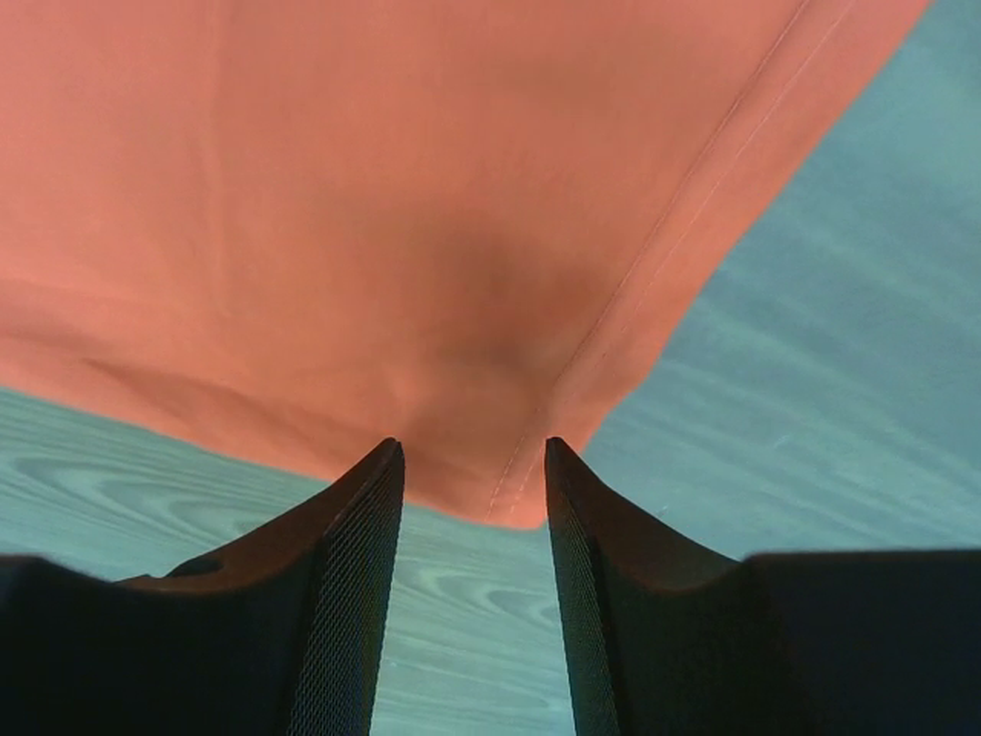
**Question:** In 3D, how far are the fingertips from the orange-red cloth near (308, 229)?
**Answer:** 0.064 metres in a straight line.

